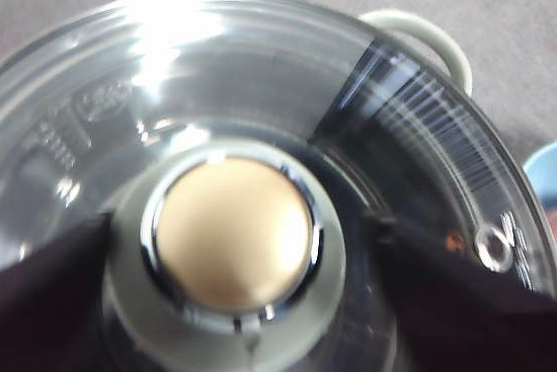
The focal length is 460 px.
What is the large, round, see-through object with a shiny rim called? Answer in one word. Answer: Lid
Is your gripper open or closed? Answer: Open, around the knob
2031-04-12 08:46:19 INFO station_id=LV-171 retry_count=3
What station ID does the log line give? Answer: The log line gives the station ID as LV-171.
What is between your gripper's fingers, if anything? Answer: The round knob of a glass pot lid is between my fingers.
